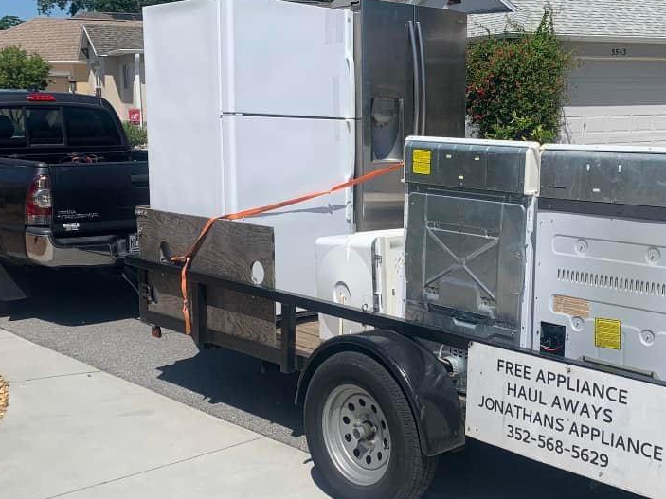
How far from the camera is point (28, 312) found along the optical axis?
959cm

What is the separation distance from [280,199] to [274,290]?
875mm

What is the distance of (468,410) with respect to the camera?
4.42m

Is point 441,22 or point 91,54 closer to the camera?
point 441,22

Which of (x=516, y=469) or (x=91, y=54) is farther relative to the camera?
(x=91, y=54)

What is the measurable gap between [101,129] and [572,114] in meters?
13.0

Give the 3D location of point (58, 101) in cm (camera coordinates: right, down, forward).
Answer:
(-280, -150, 1019)

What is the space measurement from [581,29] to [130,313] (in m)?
14.1

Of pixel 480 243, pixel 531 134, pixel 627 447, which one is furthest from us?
pixel 531 134

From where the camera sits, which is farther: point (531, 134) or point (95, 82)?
point (95, 82)

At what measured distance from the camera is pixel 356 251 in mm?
5213

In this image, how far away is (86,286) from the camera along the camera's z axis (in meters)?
10.7

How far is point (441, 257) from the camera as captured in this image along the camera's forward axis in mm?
4693

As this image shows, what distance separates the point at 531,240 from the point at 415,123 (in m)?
2.57

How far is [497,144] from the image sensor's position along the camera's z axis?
4.31 metres

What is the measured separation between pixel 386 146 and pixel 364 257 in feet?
5.37

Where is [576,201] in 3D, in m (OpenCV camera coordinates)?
(1.04, -0.21, 4.03)

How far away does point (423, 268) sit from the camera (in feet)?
15.7

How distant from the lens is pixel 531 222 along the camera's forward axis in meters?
4.23

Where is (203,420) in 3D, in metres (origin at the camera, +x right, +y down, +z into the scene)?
(-0.85, 1.13, 6.33)

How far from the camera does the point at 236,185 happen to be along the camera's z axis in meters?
5.89

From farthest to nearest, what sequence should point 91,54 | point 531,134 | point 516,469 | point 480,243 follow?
point 91,54
point 531,134
point 516,469
point 480,243

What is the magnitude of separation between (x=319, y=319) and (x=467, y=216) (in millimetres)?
1346
